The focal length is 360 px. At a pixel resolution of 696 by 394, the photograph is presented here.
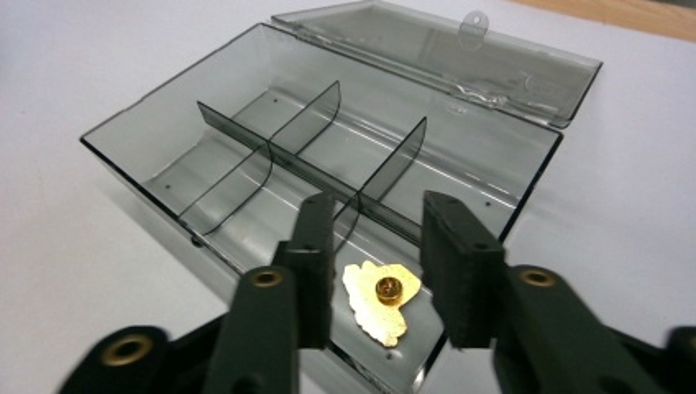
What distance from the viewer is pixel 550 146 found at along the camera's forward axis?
0.502 ft

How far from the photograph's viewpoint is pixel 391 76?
185 mm

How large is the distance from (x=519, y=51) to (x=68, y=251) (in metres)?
0.310

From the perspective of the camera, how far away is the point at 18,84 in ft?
0.932

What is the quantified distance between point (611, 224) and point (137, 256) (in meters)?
0.235

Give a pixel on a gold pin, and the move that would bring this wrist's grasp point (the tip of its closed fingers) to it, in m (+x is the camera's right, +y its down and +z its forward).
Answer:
[378, 299], offset (0.004, 0.038, 0.041)

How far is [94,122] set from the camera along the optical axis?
247mm

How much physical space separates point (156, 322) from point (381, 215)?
0.112 m

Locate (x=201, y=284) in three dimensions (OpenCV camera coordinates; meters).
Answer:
(-0.069, 0.042, 0.168)

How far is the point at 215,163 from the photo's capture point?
0.694ft

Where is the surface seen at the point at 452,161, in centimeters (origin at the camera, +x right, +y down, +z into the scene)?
(5.7, -1.9, 19.4)

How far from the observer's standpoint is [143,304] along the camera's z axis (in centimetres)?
16.4

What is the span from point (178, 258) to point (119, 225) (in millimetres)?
45

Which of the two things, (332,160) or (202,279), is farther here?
(332,160)

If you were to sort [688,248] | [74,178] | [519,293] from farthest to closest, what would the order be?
[74,178]
[688,248]
[519,293]

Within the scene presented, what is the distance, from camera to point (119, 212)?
0.198m

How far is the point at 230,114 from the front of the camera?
23.3 cm

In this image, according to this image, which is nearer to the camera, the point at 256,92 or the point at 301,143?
the point at 301,143
